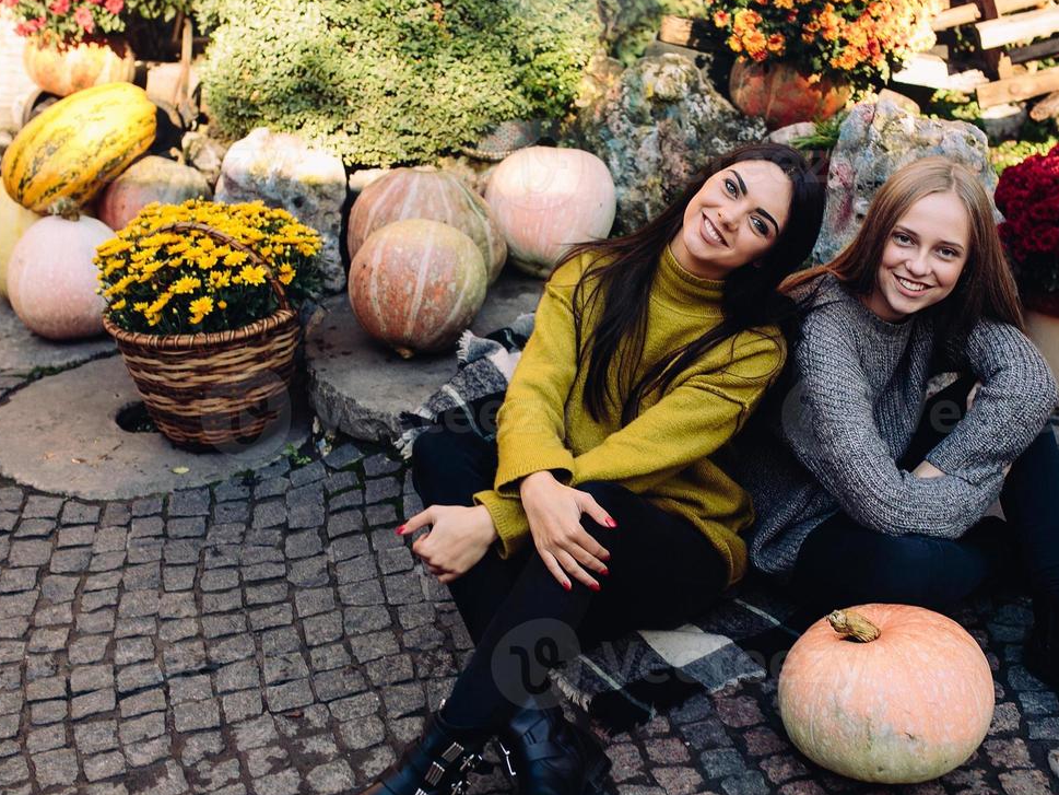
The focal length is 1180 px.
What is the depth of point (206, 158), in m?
6.04
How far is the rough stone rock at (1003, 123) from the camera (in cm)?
646.5
